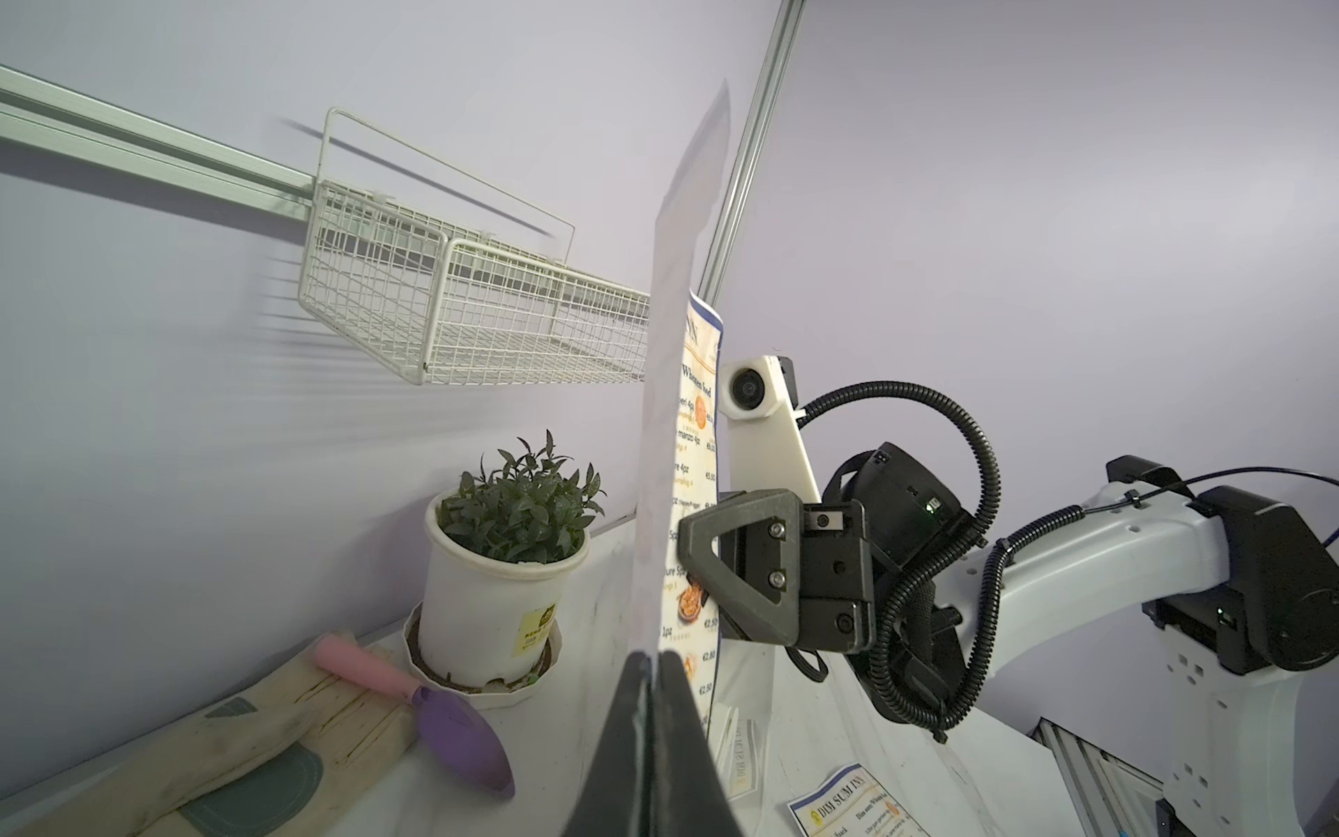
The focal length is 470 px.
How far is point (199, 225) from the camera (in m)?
0.296
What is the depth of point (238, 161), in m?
0.279
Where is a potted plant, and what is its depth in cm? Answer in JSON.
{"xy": [509, 524], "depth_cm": 44.3}
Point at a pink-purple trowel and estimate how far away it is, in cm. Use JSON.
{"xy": [457, 734], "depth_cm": 38.6}
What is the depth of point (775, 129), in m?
0.861
